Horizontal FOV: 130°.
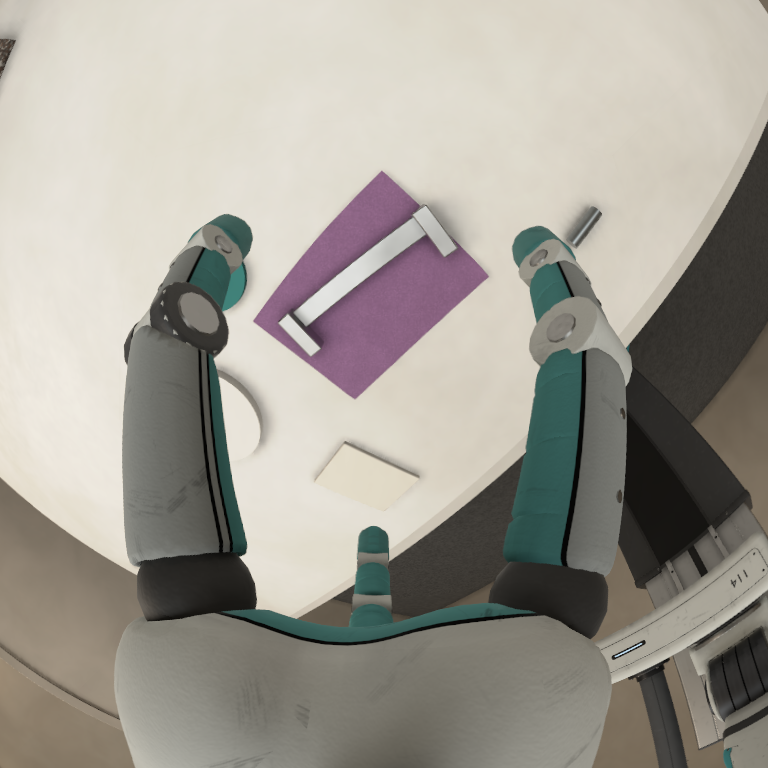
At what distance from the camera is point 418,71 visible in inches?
8.97

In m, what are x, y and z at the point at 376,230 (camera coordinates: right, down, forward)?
(-0.008, -0.155, 0.317)

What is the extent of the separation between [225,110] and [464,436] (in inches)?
19.71

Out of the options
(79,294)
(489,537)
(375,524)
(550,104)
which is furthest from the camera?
(489,537)

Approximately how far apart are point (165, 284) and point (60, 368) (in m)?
0.618

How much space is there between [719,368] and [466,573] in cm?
213.1

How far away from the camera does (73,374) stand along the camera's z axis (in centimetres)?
40.5

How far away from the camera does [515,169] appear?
0.917 feet

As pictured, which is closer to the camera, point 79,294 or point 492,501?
point 79,294

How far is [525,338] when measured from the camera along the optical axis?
0.380 meters

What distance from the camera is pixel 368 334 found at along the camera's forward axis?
37.8 cm

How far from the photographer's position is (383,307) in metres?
0.362

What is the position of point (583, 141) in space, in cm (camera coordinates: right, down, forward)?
(21.5, -26.2, 25.3)

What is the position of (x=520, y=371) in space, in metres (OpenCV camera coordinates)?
(0.173, -0.016, 0.404)

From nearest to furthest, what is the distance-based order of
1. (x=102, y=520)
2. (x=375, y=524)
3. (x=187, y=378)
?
(x=187, y=378)
(x=375, y=524)
(x=102, y=520)

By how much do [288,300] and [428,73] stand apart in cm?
28.8

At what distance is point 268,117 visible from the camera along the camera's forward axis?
0.823 feet

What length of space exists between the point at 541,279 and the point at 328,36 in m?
0.355

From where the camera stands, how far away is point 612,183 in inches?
10.79

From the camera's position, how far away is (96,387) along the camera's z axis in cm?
41.9

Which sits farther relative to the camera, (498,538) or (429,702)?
(498,538)

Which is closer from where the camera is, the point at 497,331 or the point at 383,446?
the point at 497,331

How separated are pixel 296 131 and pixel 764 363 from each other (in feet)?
7.843
